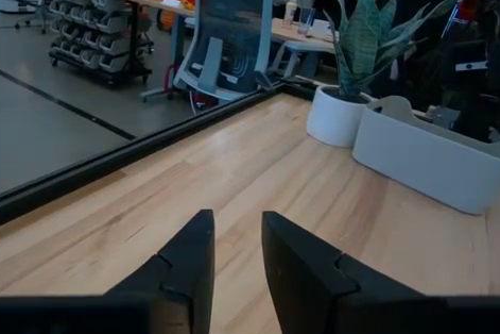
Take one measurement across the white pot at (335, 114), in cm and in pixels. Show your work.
Actual size ≈ 7.5 cm
Edge pixels: (327, 144), (340, 99)
Size in pixels = sqrt((340 - 327)^2 + (144 - 99)^2) = 47 px
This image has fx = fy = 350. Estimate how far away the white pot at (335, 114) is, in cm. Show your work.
Depth = focal length * actual size / size in pixels = 350 * 7.5 / 47 = 55.9 cm
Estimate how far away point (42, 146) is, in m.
2.169
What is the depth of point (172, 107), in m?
3.021
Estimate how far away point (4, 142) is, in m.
2.136
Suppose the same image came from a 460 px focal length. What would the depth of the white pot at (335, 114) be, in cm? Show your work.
Depth = focal length * actual size / size in pixels = 460 * 7.5 / 47 = 73.4 cm
